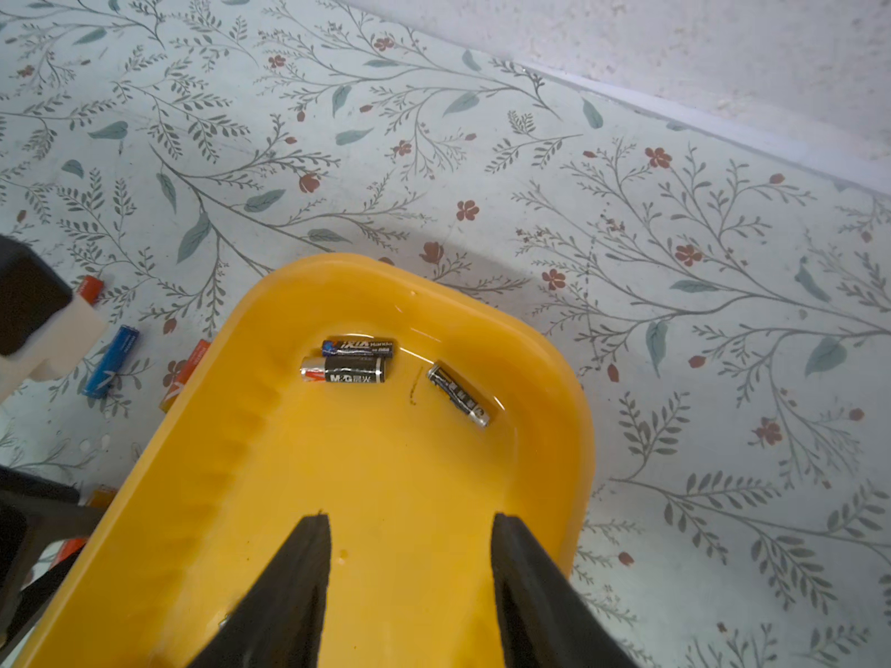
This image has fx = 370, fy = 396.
How far are the tips of the gripper jaws from the blue battery @ (107,369)? roughly 0.227m
Estimate the distance between the fingertips and the dark battery @ (363,346). roughly 0.134m
How far is the red battery @ (92,286) from the end effector fingertips? roughly 0.271m
